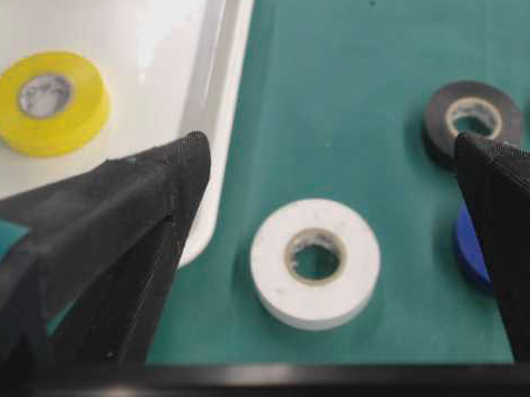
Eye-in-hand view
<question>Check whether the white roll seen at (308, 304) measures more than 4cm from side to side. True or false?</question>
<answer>true</answer>
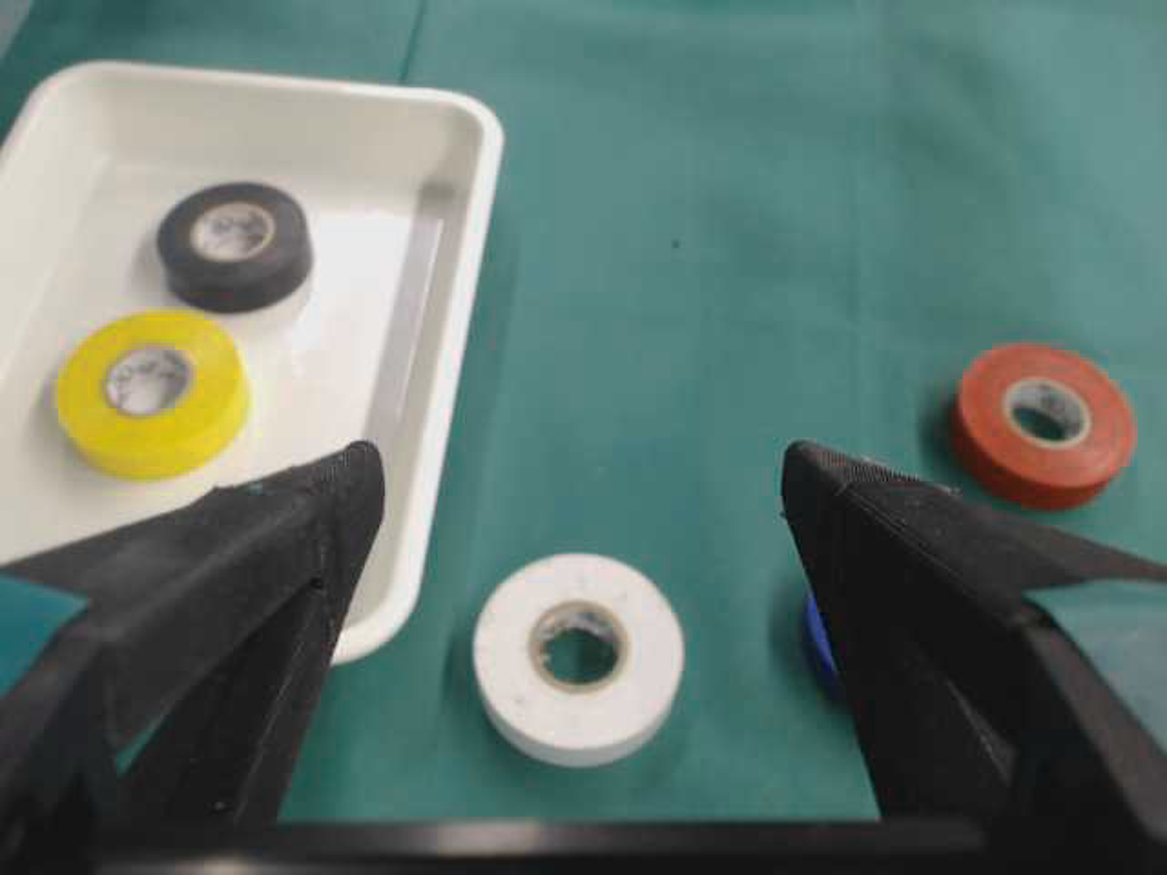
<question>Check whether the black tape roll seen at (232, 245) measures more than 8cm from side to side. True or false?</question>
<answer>false</answer>
